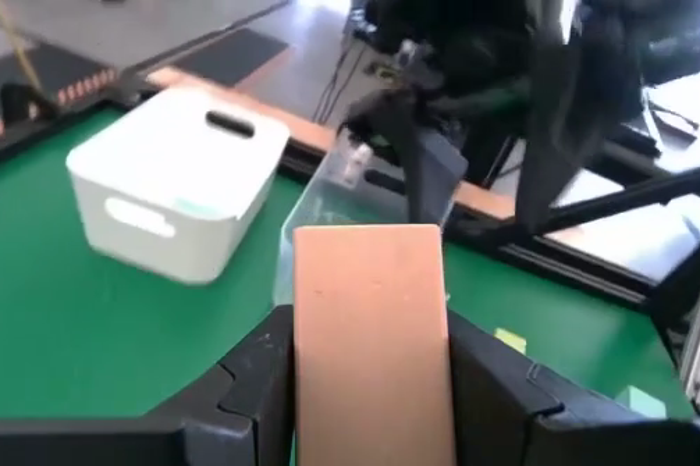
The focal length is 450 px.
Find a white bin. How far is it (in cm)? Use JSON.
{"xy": [170, 173], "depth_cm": 47.0}
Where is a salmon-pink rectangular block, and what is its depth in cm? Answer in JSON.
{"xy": [375, 409], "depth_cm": 8.5}
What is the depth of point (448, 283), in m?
0.487
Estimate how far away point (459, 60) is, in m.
0.232
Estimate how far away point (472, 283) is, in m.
0.499
